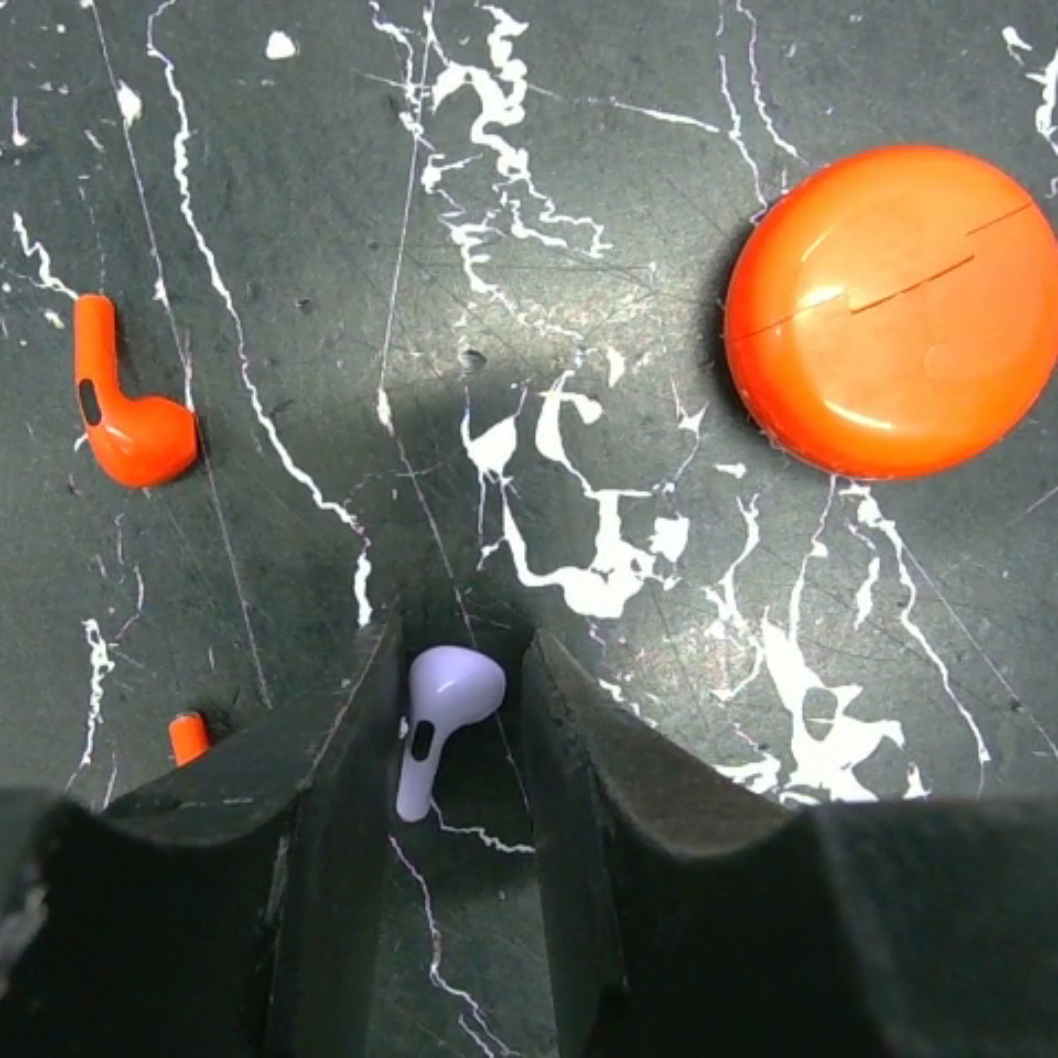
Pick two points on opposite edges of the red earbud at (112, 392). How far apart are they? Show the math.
Physical size ≈ 2.6 cm
Opposite edges: (76, 343), (175, 478)
Size in the image = √((175 − 76)² + (478 − 343)²) = 167 px
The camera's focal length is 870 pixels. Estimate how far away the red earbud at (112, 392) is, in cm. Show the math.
Distance = focal length × physical size / size in the image = 870 × 2.6 / 167 = 13.5 cm
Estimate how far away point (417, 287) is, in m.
0.144
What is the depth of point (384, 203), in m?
0.143
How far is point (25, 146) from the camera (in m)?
0.143
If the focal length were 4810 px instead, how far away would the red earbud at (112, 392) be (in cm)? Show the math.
Distance = focal length × physical size / size in the image = 4810 × 2.6 / 167 = 74.9 cm
